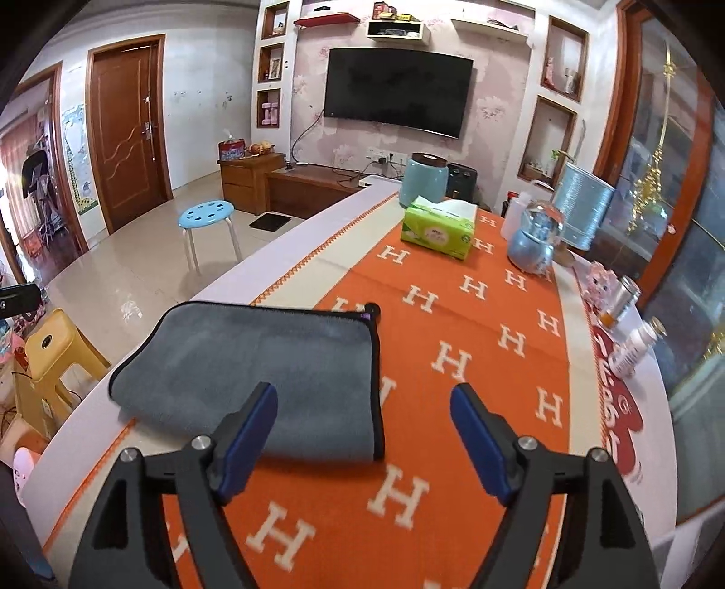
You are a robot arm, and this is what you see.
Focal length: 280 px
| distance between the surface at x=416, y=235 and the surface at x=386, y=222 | 10.4 centimetres. |
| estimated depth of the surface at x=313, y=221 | 55.1 centimetres. |
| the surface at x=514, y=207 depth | 55.1 centimetres. |
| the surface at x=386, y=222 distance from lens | 58.0 centimetres. |
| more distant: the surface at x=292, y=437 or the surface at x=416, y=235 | The surface at x=416, y=235. |
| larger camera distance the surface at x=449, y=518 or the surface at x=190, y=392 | The surface at x=190, y=392. |
